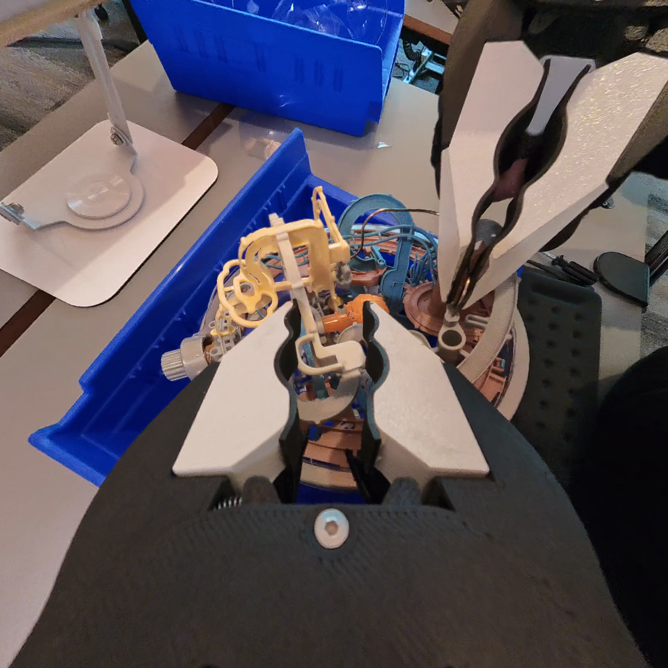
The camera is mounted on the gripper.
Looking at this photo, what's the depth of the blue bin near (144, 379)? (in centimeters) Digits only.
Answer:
19
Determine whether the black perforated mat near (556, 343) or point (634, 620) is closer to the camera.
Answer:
point (634, 620)
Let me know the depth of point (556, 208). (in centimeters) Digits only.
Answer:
10
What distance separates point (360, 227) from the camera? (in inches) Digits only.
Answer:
8
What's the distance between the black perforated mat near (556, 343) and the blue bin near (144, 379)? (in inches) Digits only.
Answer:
15
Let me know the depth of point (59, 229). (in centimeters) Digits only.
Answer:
29
